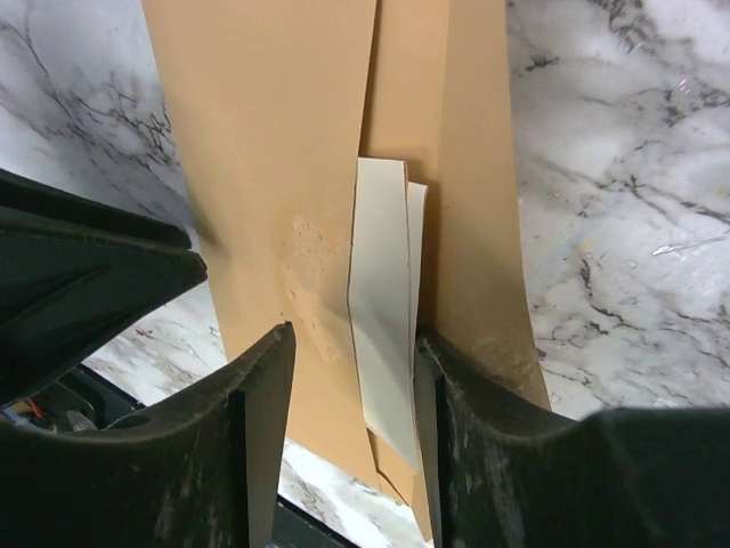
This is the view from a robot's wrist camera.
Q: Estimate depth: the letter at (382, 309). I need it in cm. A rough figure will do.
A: 16 cm or so.
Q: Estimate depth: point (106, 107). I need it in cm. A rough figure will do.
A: 18 cm or so.
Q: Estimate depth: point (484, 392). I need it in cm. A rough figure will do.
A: 9 cm or so.
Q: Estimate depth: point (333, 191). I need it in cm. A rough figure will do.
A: 15 cm or so.
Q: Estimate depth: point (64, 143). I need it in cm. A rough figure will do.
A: 20 cm or so.
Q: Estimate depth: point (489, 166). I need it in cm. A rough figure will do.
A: 12 cm or so.
